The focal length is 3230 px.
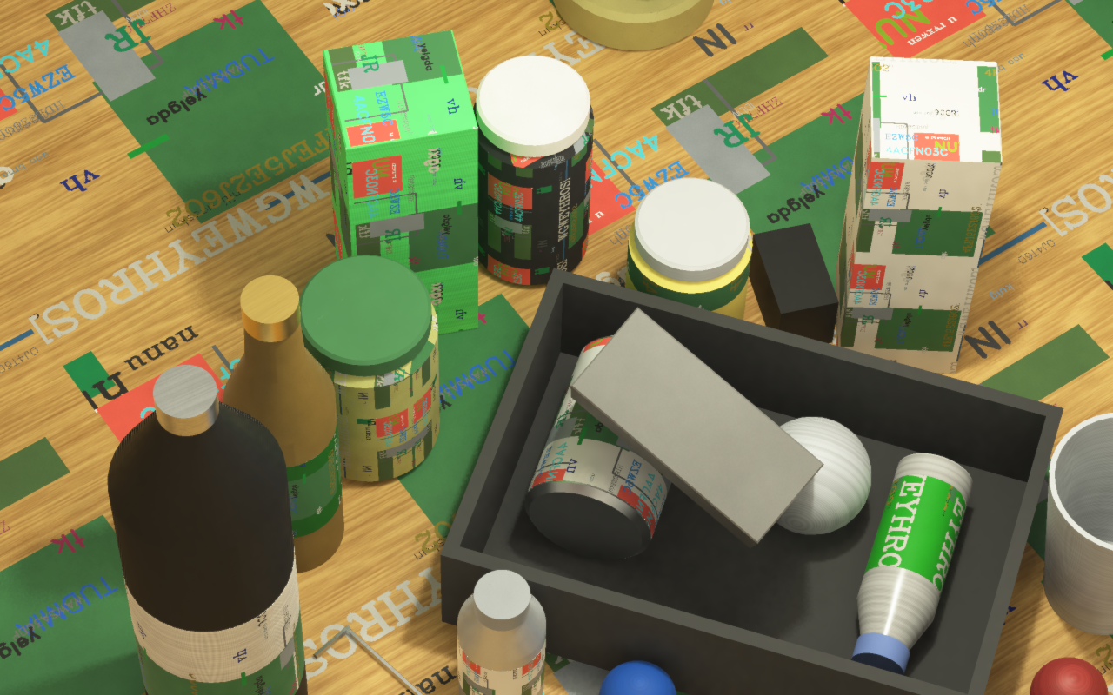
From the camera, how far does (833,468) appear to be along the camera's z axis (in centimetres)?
179.4

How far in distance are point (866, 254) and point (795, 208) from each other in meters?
0.168

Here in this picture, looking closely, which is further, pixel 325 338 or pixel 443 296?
pixel 443 296

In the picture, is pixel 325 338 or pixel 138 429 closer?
pixel 138 429

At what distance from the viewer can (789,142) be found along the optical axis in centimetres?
200.2

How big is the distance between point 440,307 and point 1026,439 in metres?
0.348

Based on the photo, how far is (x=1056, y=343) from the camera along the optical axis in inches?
75.69

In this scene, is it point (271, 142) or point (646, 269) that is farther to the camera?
point (271, 142)

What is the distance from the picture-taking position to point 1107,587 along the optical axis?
175.6 cm

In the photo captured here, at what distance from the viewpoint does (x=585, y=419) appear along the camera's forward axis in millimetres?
1800

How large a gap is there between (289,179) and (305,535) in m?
0.279

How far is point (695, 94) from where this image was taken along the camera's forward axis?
202.1 cm

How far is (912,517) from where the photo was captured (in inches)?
70.87

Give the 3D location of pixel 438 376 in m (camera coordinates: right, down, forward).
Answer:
(-0.067, 0.017, 1.833)

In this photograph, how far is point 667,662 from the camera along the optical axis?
5.794 feet

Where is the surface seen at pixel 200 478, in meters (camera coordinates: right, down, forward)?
(-0.170, 0.063, 1.544)

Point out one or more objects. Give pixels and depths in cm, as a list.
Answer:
- bottle (909, 559): 178.5 cm

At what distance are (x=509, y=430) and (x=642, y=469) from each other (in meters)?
0.079
